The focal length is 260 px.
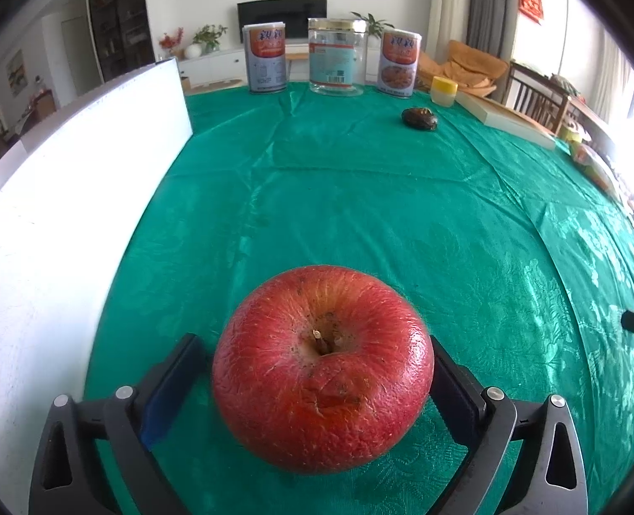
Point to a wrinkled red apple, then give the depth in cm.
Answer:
(323, 368), 6.9 cm

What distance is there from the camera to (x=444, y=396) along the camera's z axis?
7.9 cm

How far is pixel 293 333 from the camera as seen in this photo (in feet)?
0.256

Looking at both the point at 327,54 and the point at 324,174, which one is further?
the point at 327,54

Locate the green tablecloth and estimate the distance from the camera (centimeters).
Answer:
(352, 198), 17.9 centimeters

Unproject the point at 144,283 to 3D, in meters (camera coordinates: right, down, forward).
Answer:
(-0.103, 0.015, 0.130)

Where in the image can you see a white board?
(58, 206)

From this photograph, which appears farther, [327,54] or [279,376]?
[327,54]

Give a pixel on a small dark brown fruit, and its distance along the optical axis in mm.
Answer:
(419,118), 258 mm

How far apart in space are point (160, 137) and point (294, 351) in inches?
8.64

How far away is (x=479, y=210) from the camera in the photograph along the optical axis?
0.179m

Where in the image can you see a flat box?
(507, 118)

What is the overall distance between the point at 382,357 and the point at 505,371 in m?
0.092

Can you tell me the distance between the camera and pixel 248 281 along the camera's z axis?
0.134 m

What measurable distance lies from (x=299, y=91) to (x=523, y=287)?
0.387 metres

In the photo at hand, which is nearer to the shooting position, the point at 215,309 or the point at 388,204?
the point at 215,309

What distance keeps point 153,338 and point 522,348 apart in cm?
20.4

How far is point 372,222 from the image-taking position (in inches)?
6.45

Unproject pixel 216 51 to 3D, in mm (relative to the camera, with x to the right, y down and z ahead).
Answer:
(-959, -2050, 1822)

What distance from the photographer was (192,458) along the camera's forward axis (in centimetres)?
7.6

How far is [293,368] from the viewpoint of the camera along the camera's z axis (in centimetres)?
6.9

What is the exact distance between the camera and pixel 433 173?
0.206 m

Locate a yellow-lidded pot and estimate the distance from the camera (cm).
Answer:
(444, 91), 33.6 cm
